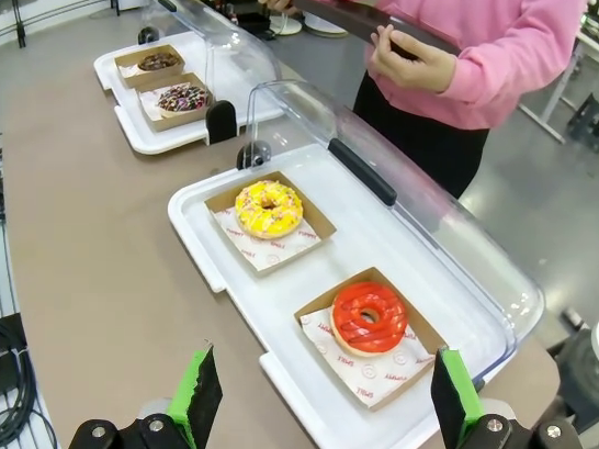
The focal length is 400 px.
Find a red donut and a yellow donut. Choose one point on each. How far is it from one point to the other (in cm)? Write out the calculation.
Red donut: pixel (369, 316), depth ~ 47.0 cm
Yellow donut: pixel (269, 208), depth ~ 56.8 cm
Difference in the image plane ~ 19.3 cm
Depth difference = 56.8 - 47.0 = 9.8 cm
Straight-line distance = sqrt(difference in the image plane**2 + depth difference**2) = sqrt(19.3**2 + 9.8**2) = 21.6 cm
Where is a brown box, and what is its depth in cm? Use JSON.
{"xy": [127, 59], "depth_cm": 78.7}
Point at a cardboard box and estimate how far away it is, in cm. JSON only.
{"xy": [223, 201], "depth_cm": 55.6}
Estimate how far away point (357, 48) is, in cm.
300.4
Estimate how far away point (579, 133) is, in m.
2.929
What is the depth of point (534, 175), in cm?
240.2
